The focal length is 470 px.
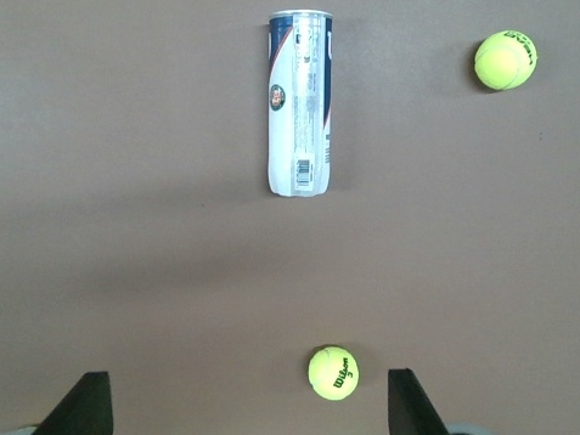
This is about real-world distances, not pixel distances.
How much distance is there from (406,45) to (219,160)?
274mm

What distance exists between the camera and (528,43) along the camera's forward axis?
0.52 metres

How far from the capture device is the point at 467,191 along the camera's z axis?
614mm

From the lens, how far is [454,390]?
26.79 inches

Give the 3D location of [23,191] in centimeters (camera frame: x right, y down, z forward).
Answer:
(-35.6, -3.5, 61.8)

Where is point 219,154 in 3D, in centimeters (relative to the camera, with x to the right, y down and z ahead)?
(-9.1, -8.1, 60.6)

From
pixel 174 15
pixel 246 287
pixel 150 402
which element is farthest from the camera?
pixel 150 402

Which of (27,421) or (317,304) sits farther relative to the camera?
(27,421)

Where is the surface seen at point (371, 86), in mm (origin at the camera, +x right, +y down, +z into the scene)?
(101, -163, 585)

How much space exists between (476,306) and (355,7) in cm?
42.5

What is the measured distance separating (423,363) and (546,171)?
308 mm

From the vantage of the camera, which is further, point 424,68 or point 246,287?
point 246,287

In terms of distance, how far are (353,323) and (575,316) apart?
30.6 centimetres

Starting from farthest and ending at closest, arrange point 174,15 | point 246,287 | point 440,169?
point 246,287 → point 440,169 → point 174,15

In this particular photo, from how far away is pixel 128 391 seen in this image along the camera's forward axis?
2.248 ft

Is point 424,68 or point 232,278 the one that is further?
point 232,278

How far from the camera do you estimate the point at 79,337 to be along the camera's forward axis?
0.67 metres

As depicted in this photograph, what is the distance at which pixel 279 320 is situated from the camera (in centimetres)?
65.8

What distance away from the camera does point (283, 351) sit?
669 millimetres

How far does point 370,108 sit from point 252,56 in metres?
0.16

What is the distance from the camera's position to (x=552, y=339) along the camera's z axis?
66.1cm

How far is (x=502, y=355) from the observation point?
0.67m

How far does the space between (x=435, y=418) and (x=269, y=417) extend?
62.6 cm
